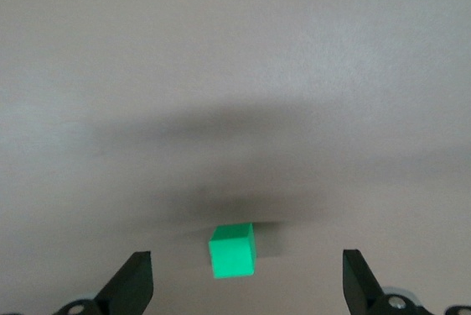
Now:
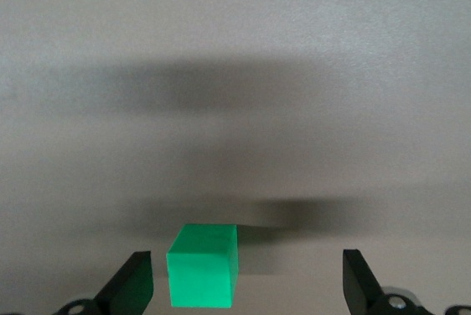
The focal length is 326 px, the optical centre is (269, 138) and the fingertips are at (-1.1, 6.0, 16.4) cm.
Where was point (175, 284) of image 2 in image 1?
[216, 261]
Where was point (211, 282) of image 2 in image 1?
[239, 259]
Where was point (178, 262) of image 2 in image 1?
[216, 247]
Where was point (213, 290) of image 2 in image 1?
[240, 264]
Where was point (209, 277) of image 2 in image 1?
[237, 256]
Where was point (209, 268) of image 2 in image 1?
[236, 250]
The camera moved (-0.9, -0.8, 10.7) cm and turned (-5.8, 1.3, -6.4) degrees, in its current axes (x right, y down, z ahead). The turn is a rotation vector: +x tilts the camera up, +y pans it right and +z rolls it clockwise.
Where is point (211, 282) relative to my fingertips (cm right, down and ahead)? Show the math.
In image 1: (239, 259)
Lens distortion: small
Corrected for the turn = (239, 259) rotated by (5.8, -1.3, 6.4) degrees = (221, 219)
Shift in y = 219 - 282 = -63 px
Pixels from centre = 219 - 138 = 81 px
Depth = (focal length · move down - pixels from centre · move ahead) / shift = (326 · (-0.8) - 81 · 10.7) / (-63) = (-260.8 - 866.7) / (-63) = -1127.5 / (-63) = 17.9 cm
Right of the camera = (x - centre x) · depth / focal length = (211 - 269) · 17.9 / 326 = -3.2 cm
Down from the camera = (y - centre y) · depth / focal length = (282 - 138) · 17.9 / 326 = 7.9 cm
Offset = (right, down, depth) - fingertips = (-3.2, 7.9, 17.9) - (-1.1, 6.0, 16.4) = (-2.1, 1.9, 1.5) cm
Between the fingers? no
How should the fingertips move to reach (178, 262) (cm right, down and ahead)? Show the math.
In image 1: (216, 247)
Lens distortion: small
Corrected for the turn = (216, 247) rotated by (5.8, -1.3, 6.4) degrees = (200, 205)
Shift in y = 205 - 262 = -57 px
Pixels from centre = 205 - 138 = 67 px
Depth = (focal length · move down - pixels from centre · move ahead) / shift = (326 · (-0.8) - 67 · 10.7) / (-57) = (-260.8 - 716.9) / (-57) = -977.7 / (-57) = 17.2 cm
Right of the camera = (x - centre x) · depth / focal length = (178 - 269) · 17.2 / 326 = -4.8 cm
Down from the camera = (y - centre y) · depth / focal length = (262 - 138) · 17.2 / 326 = 6.5 cm
Offset = (right, down, depth) - fingertips = (-4.8, 6.5, 17.2) - (-1.1, 6.0, 16.4) = (-3.7, 0.5, 0.8) cm
Between the fingers? maybe
